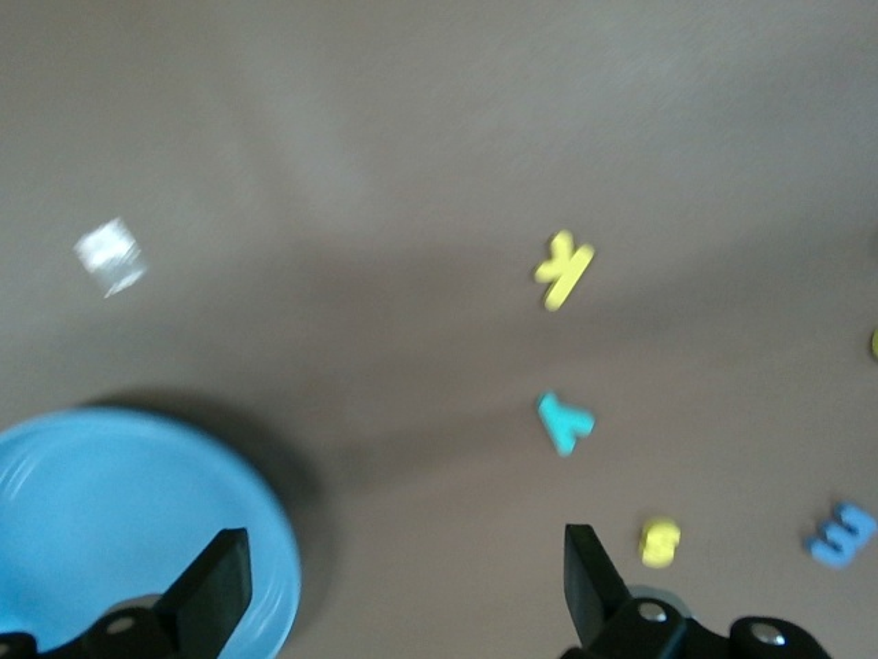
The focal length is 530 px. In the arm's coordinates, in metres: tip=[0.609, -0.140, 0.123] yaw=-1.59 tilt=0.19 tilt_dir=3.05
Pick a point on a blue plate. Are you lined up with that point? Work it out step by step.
Blue plate: at (122, 521)
Where the gripper would land: (427, 381)
Offset right in the image ≈ -0.181 m
Offset up in the image ≈ -0.083 m
Image right, in the arm's axes = (cos(yaw), sin(yaw)) = (cos(-1.59), sin(-1.59)) = (-0.019, -1.000)
Image up, in the arm's axes = (-sin(yaw), cos(yaw)) = (1.000, -0.019)
Move = offset right · image right + offset up · image up = -0.181 · (-0.019, -1.000) + (-0.083) · (1.000, -0.019) = (-0.080, 0.183) m
New position = tip + move = (0.609, -0.140) + (-0.080, 0.183) = (0.529, 0.043) m
Distance to move = √((-0.080)² + 0.183²) = 0.200 m
Lined up (within 0.02 m)? 0.200 ≥ 0.02, so no
